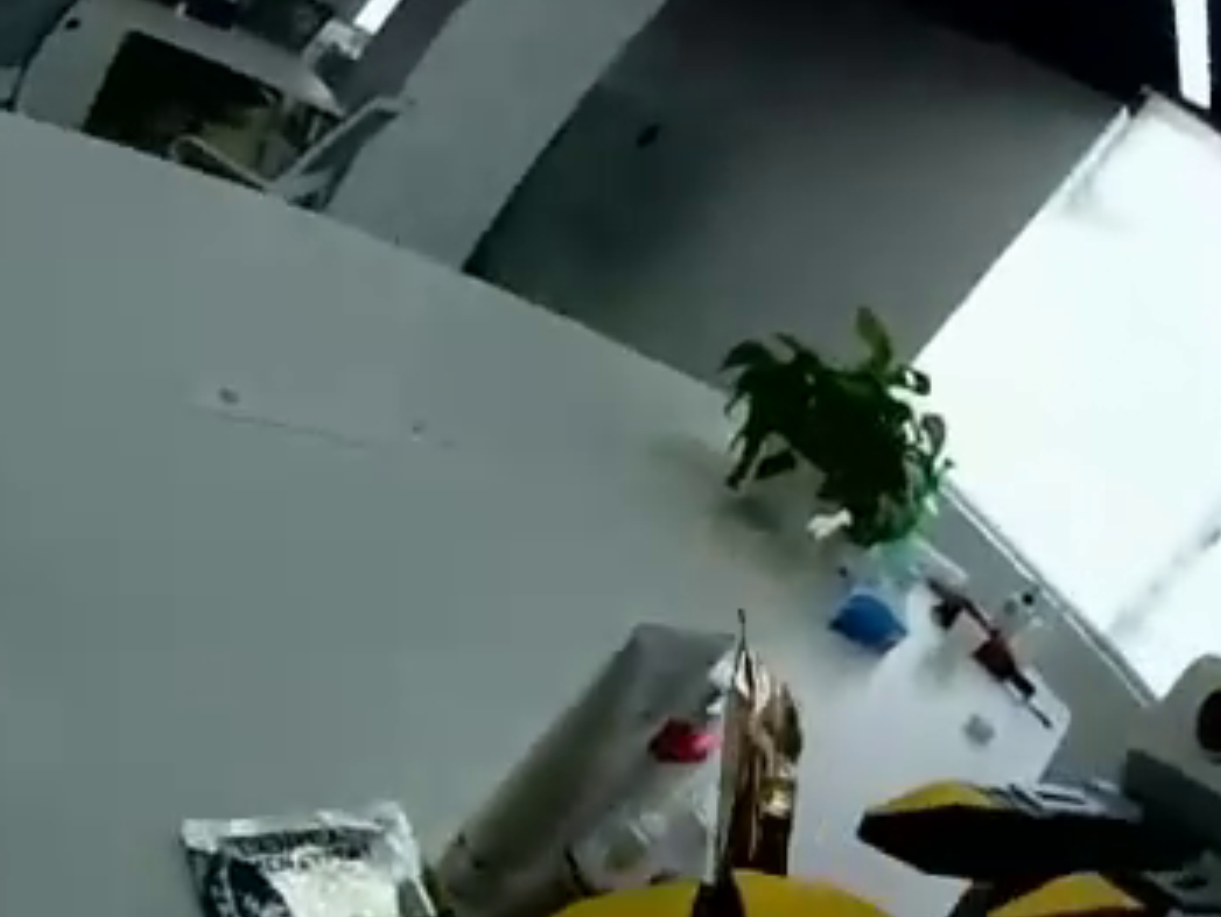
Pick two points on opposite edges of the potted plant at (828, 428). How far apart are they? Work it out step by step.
Physical size ≈ 33.5 cm
Opposite edges: (806, 347), (863, 549)
Apparent size = sqrt((863 - 806)^2 + (549 - 347)^2) = 210 px
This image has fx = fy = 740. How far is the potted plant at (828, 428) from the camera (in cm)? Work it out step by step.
Depth = focal length * physical size / apparent size = 740 * 33.5 / 210 = 118.0 cm
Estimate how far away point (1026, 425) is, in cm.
243.8
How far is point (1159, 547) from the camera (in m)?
2.14
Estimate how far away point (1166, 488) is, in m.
2.14
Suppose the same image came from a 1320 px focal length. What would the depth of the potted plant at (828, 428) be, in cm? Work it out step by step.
Depth = focal length * physical size / apparent size = 1320 * 33.5 / 210 = 210.6 cm
